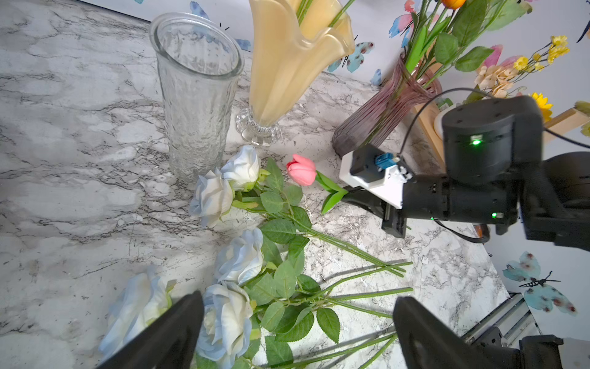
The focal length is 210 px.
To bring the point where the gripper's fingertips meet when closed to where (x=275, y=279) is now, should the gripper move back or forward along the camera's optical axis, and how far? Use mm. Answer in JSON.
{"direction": "forward", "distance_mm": 174}

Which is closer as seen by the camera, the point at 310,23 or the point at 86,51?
the point at 310,23

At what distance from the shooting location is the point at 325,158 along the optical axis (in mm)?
478

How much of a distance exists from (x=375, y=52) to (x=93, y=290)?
31.11 inches

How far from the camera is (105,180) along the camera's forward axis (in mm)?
279

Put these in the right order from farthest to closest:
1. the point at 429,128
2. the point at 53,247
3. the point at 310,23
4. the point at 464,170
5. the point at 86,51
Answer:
the point at 429,128 → the point at 86,51 → the point at 310,23 → the point at 53,247 → the point at 464,170

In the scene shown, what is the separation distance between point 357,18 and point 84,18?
573mm

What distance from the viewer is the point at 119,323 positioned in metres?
0.191

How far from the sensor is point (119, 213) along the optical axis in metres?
0.271

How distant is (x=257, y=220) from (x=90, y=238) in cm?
20.7

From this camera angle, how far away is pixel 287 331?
0.899 feet

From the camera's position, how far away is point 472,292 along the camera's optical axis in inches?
20.16

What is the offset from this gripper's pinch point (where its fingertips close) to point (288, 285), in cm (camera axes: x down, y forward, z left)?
(7.5, 18.9, 1.3)

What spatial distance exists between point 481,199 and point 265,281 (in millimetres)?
250

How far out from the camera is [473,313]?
482 mm

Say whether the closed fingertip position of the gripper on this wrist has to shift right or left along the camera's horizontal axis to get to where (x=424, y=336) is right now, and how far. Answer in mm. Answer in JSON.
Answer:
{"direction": "right", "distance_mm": 45}

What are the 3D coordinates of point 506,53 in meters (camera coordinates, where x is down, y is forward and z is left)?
(-0.381, 0.622, -0.629)

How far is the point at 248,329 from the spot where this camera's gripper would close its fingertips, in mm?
165

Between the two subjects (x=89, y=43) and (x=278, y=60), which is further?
(x=89, y=43)

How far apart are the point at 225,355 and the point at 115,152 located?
294 mm

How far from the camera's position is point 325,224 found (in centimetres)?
40.4

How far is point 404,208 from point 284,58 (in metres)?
0.223

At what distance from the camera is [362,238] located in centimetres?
43.0

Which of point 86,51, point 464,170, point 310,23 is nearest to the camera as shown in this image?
point 464,170

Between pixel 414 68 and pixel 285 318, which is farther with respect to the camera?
pixel 414 68

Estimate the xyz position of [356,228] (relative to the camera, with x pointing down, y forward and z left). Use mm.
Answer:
(79, 434, -123)

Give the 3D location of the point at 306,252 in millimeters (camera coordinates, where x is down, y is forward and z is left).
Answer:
(105, 362, -15)
